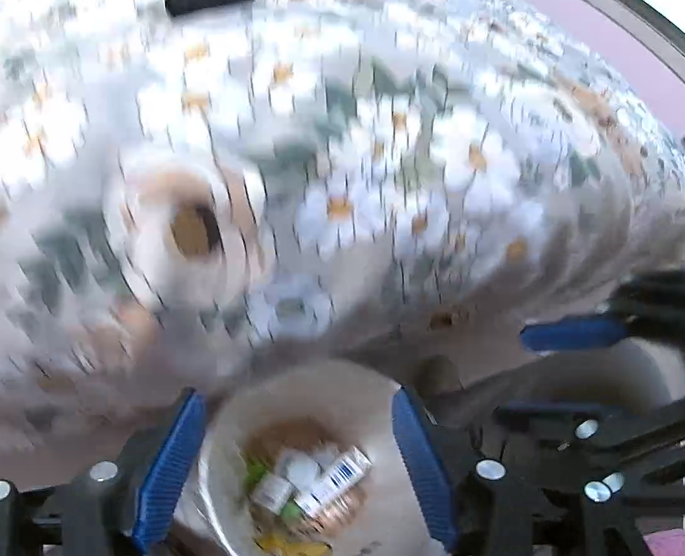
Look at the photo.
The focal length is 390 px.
Say which is more distant from the camera: the spot at (179, 362) or the spot at (506, 480).
Answer:
the spot at (179, 362)
I'd like the distance from the camera to the spot at (256, 261).
Answer:
about 19.4 cm
Any idea how far the spot at (220, 174) is from the spot at (135, 502)?
Answer:
about 15.3 cm
